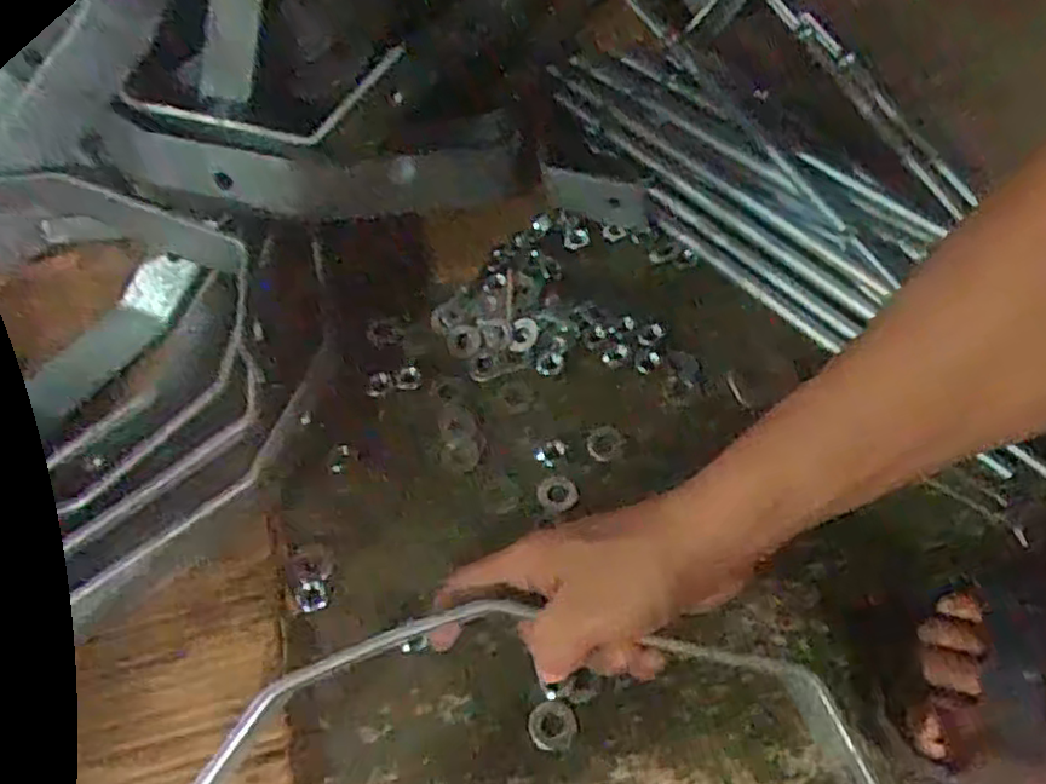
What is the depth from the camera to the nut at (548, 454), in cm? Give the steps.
Opposite edges: (532, 452), (567, 452)
Real size across the line of sight ≈ 2.3 cm
Apparent size = 567 - 532 = 35 px
Focal length ≈ 840 px
Depth = focal length · real size / apparent size = 840 · 2.3 / 35 = 55.2 cm
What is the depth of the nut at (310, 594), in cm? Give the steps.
Opposite edges: (294, 592), (331, 592)
Real size across the line of sight ≈ 2.2 cm
Apparent size = 331 - 294 = 37 px
Depth = focal length · real size / apparent size = 840 · 2.2 / 37 = 49.9 cm
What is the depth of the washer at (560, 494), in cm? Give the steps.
Opposite edges: (536, 494), (579, 494)
Real size across the line of sight ≈ 2.8 cm
Apparent size = 579 - 536 = 43 px
Depth = focal length · real size / apparent size = 840 · 2.8 / 43 = 54.7 cm
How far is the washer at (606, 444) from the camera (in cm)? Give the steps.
Opposite edges: (585, 442), (626, 442)
Real size across the line of sight ≈ 2.6 cm
Apparent size = 626 - 585 = 41 px
Depth = focal length · real size / apparent size = 840 · 2.6 / 41 = 53.3 cm
